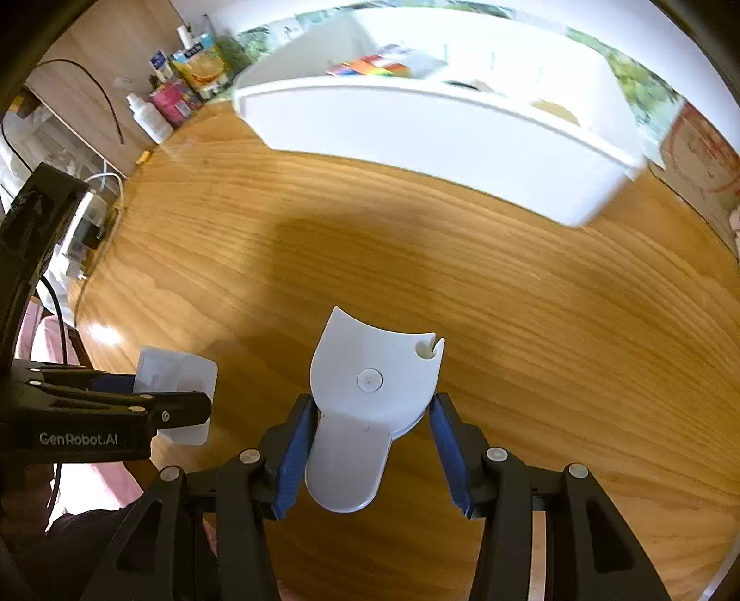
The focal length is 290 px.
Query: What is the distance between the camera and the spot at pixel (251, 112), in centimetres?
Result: It's roughly 17.6 centimetres from the lens.
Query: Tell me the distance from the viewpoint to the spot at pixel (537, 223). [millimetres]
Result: Roughly 169 millimetres.
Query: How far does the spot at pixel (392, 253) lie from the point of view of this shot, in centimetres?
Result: Close to 18.2 centimetres.
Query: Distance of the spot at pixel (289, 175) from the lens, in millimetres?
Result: 220 millimetres or so.
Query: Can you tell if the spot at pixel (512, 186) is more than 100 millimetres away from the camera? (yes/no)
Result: Yes
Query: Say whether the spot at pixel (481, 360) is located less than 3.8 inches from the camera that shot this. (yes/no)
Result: No
